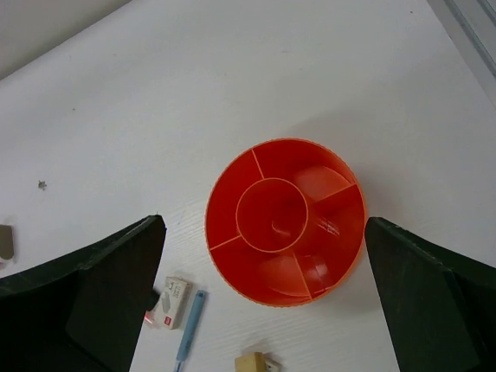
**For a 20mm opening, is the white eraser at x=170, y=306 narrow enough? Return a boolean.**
false

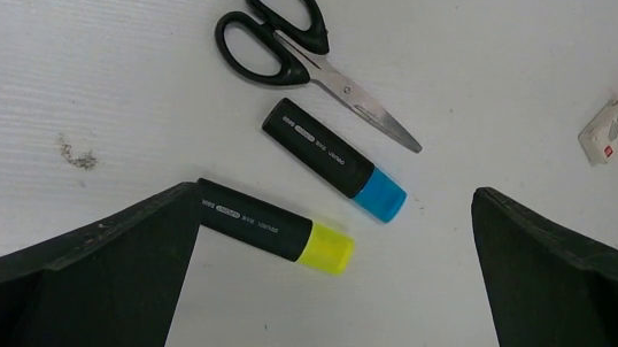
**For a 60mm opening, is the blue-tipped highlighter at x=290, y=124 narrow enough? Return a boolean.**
true

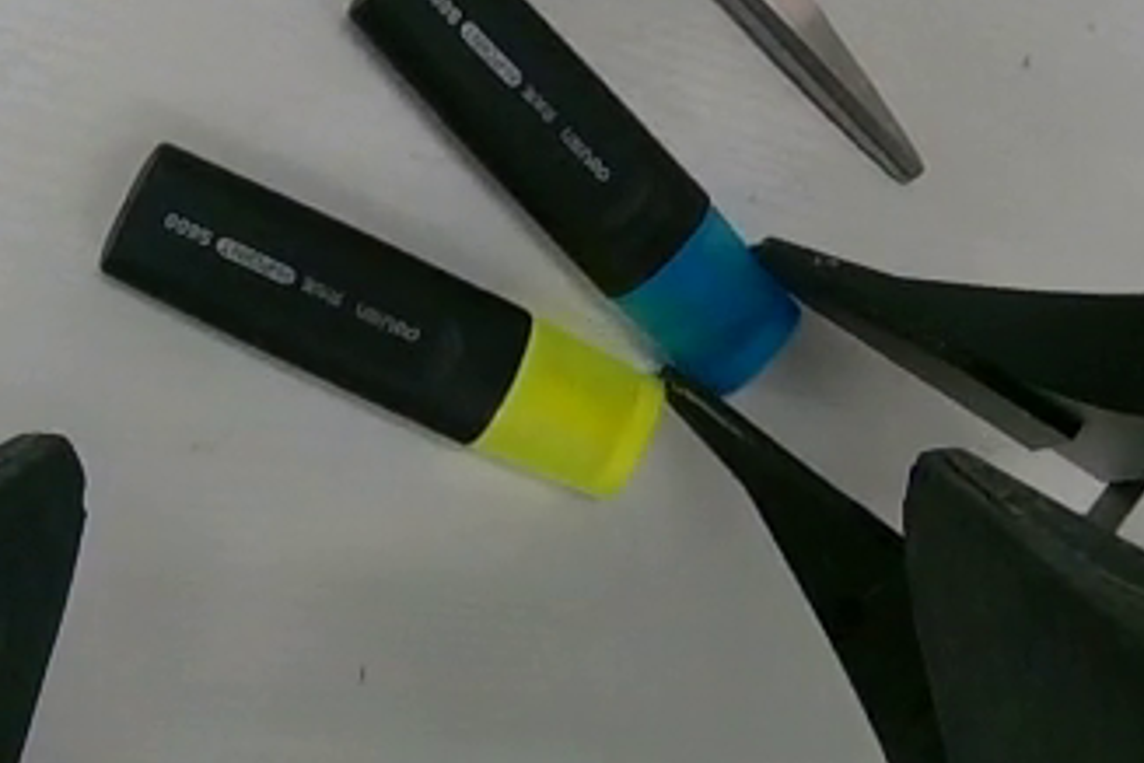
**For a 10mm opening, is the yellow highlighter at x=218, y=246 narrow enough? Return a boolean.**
false

